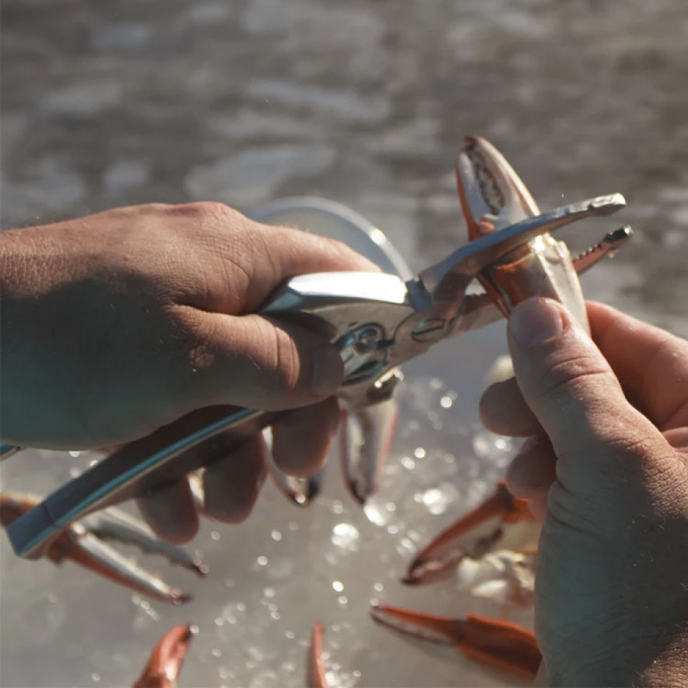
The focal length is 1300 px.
A ruler laid along the stainless steel crab claw cutter would read about twenty-one centimetres.
